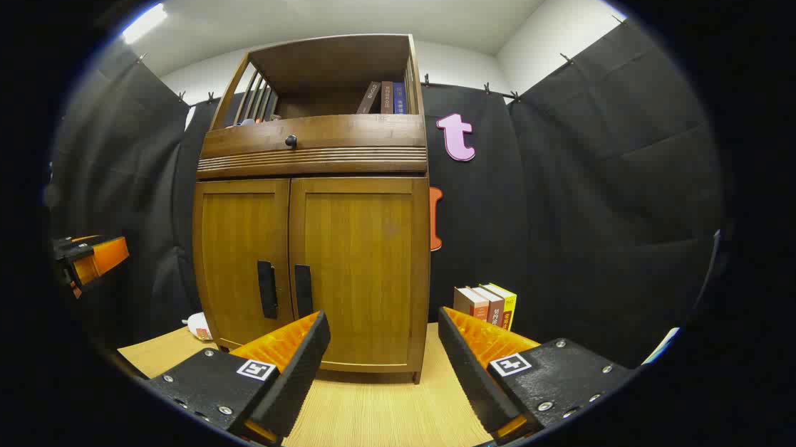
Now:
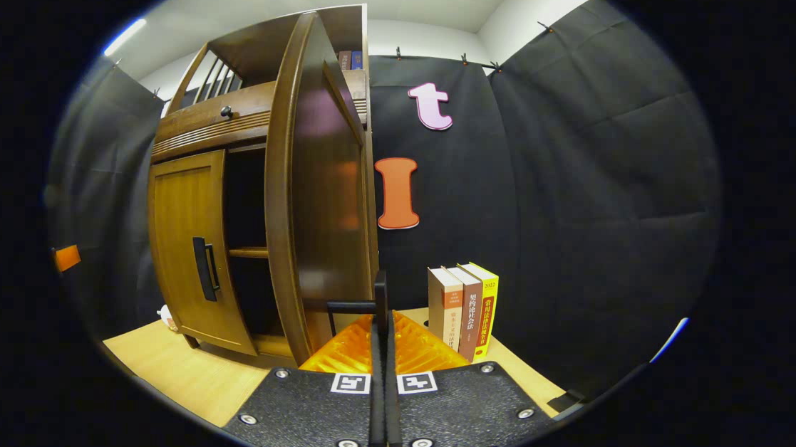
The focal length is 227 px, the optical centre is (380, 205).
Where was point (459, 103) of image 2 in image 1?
[482, 134]
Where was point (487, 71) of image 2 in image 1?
[507, 101]
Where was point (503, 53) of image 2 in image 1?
[522, 82]
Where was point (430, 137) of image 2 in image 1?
[455, 167]
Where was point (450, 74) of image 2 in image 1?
[474, 104]
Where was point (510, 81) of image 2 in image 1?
[529, 113]
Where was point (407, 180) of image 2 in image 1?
[434, 207]
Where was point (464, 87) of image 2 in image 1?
[486, 118]
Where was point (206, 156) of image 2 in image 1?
[268, 183]
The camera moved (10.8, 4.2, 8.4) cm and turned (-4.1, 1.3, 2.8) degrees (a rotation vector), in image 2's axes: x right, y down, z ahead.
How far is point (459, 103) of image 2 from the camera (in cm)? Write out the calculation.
Match in image 1: (482, 134)
Lens distortion: too large to triangulate
Depth by eye ≈ 96.2 cm
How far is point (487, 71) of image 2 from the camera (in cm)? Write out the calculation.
Match in image 1: (507, 101)
Lens distortion: too large to triangulate
Depth by eye ≈ 101.0 cm
